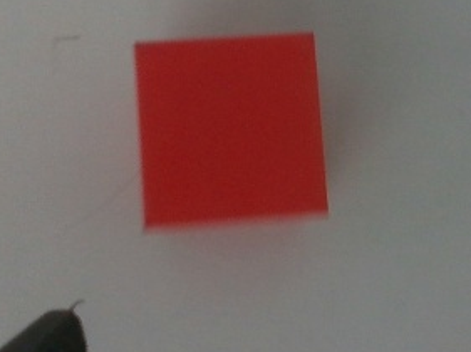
Prompt: Determine the physical width of the red cube. Give it in m. Tell me briefly.
Response: It measures about 0.048m.

